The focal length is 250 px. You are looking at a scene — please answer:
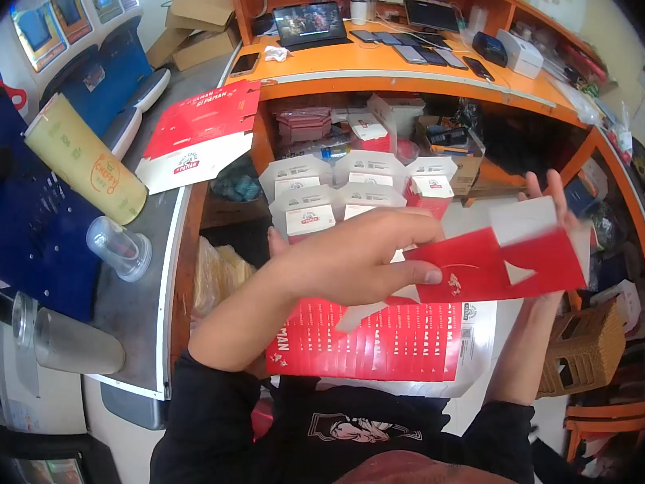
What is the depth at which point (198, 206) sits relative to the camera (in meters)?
0.475

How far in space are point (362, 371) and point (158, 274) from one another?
38.3 cm

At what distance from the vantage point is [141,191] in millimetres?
413

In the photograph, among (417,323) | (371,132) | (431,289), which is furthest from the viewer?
(371,132)

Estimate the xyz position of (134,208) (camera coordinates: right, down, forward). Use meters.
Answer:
(-0.377, -0.067, 0.393)

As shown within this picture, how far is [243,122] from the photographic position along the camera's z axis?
18.88 inches

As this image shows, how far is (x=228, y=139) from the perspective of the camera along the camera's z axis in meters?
0.461

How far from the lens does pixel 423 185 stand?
3.059 feet

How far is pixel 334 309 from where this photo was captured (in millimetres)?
433

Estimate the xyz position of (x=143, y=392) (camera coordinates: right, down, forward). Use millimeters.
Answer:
(-271, 233, 255)

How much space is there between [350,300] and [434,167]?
0.946 m

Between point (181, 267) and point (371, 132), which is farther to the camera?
point (371, 132)

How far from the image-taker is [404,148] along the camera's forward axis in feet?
3.752

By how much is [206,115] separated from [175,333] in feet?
1.657

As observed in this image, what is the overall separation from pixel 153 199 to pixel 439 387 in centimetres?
71.1

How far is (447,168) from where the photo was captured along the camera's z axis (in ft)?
3.067

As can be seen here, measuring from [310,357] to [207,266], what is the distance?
0.285 metres

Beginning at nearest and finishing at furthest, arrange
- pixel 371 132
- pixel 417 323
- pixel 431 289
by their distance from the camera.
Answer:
pixel 431 289 < pixel 417 323 < pixel 371 132

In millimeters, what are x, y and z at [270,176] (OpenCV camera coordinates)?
(-206, -260, 957)

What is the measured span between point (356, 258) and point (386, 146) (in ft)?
2.802

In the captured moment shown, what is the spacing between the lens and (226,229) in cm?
146.3

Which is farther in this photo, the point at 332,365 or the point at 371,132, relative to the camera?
the point at 371,132
